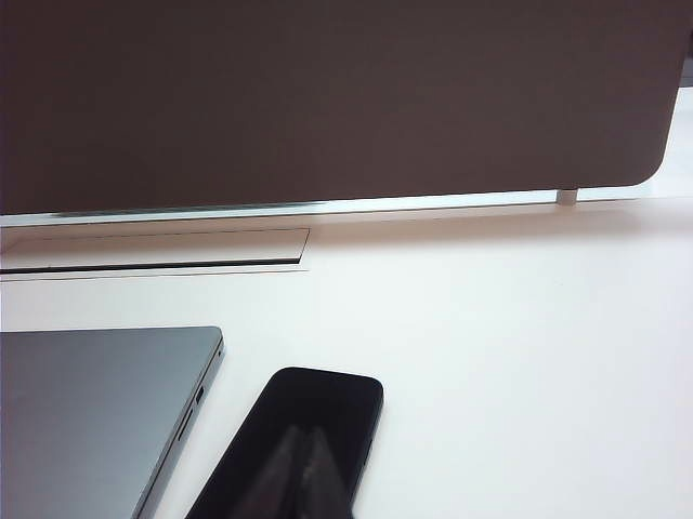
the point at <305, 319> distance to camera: 16.9in
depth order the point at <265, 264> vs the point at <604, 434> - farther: The point at <265, 264>
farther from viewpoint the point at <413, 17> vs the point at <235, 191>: The point at <235, 191>
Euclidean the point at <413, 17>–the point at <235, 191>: 11.4in
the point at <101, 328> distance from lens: 17.3in
